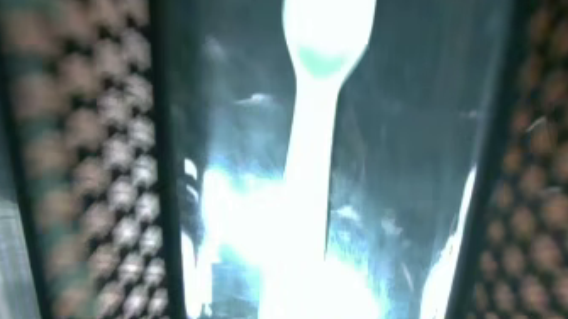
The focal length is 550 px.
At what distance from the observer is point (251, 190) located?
18.3 centimetres

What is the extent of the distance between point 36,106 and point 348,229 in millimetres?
109

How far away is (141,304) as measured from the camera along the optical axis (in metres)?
0.17

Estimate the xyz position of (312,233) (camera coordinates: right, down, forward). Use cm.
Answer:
(1.0, 2.5, 18.7)

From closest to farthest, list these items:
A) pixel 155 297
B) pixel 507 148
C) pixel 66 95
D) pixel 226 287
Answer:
pixel 66 95 → pixel 507 148 → pixel 155 297 → pixel 226 287

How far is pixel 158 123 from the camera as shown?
0.546 ft

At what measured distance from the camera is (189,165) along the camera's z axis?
0.592 feet

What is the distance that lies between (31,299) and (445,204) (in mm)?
124

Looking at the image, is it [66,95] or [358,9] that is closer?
[66,95]

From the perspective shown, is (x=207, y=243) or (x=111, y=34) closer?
(x=111, y=34)

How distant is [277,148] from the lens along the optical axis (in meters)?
0.18

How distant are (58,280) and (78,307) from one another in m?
0.01

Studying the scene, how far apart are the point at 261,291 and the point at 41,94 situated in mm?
116

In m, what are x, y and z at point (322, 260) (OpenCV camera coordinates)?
(0.014, 0.035, 0.192)

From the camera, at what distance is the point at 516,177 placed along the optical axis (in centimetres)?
15.1

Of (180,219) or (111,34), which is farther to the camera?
(180,219)

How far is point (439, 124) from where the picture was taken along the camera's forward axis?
16.8cm

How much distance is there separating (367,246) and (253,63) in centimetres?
7.3

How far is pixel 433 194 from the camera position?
0.580ft

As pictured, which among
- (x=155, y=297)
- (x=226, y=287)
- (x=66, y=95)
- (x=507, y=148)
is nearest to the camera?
(x=66, y=95)

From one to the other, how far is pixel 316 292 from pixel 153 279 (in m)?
0.06

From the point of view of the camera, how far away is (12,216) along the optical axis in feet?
0.34

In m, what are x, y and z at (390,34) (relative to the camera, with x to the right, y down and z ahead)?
(0.031, -0.036, 0.160)
